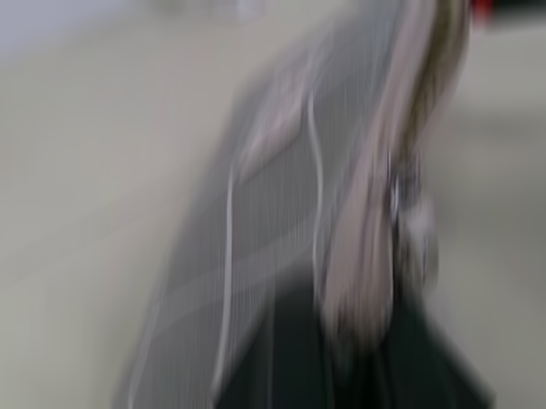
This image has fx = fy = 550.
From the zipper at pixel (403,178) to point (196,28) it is 44.3 cm.
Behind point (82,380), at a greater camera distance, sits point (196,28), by 32.1 cm.
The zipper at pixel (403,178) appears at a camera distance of 8.5 cm.
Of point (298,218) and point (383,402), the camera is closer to point (383,402).
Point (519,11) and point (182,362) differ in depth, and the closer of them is point (182,362).
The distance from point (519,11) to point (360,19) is 5.3 cm.
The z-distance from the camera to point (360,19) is 17.8 cm.
